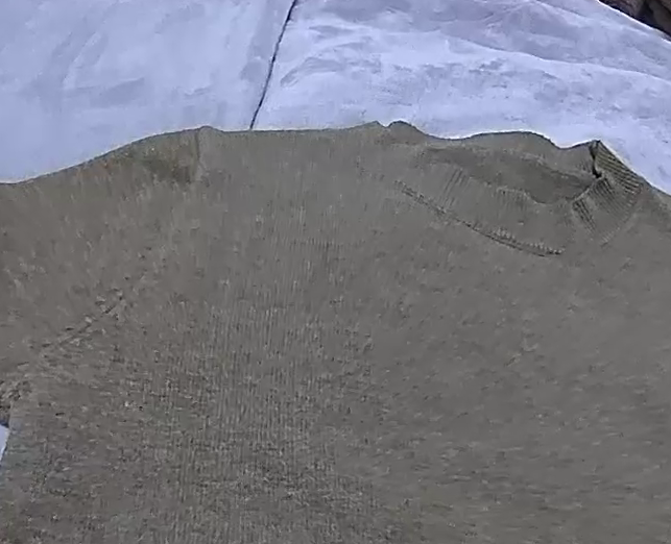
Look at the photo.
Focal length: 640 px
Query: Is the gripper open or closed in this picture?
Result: No gripper is visible
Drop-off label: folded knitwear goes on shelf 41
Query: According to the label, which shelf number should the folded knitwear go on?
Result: Shelf 41
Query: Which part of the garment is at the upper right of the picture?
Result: The ribbed neckline
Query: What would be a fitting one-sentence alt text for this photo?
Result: A brownish knit sweater lies spread out on a pale lavender cover.
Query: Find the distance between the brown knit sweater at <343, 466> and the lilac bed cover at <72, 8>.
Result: 44.1 centimeters.
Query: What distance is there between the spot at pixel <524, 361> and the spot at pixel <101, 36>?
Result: 37.3 centimeters.
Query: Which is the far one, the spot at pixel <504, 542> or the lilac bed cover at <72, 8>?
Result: The lilac bed cover at <72, 8>.
